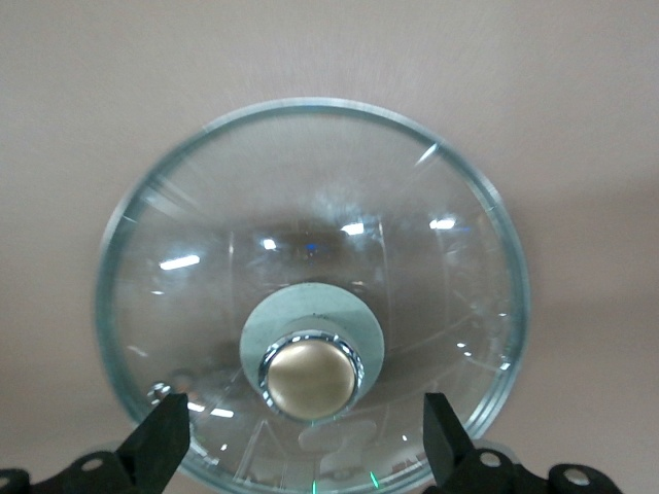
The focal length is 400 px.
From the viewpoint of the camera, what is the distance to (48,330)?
0.223 meters

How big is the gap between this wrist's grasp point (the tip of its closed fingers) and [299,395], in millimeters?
5

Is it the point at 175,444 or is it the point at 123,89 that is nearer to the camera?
the point at 175,444

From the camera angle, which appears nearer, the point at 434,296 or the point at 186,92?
the point at 186,92

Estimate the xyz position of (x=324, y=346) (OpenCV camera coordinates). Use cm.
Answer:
(-0.3, 3.9, 16.5)

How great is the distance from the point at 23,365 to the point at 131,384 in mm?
62

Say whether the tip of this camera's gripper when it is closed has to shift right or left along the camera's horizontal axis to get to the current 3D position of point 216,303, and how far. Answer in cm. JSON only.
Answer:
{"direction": "left", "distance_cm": 5.5}

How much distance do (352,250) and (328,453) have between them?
0.127m

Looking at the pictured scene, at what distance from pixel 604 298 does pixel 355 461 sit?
17.8 cm

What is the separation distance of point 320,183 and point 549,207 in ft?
0.420

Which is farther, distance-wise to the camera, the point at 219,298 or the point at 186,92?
the point at 219,298

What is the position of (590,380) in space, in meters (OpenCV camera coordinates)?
(0.158, 0.079, 0.242)

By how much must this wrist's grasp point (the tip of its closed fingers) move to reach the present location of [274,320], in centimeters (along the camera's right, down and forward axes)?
(-1.7, -3.0, 2.3)

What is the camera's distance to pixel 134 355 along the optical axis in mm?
228

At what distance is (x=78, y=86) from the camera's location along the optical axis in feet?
0.657

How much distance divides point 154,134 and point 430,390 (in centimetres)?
21.1

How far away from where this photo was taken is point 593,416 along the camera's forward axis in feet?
0.809

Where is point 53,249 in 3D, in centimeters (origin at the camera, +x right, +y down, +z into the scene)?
(-15.2, -0.1, 21.5)

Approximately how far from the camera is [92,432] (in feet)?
0.774

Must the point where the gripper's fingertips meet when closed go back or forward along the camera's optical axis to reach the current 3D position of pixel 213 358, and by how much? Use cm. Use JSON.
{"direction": "forward", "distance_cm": 6.6}

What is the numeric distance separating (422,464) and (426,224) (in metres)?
0.150

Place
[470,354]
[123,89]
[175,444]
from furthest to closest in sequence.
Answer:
[470,354] > [123,89] > [175,444]

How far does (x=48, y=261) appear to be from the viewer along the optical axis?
0.709 feet

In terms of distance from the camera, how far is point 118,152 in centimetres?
20.7

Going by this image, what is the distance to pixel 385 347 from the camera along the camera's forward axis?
23.3cm

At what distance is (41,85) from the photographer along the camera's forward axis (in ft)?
0.654

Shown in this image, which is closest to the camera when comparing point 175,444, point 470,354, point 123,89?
point 175,444
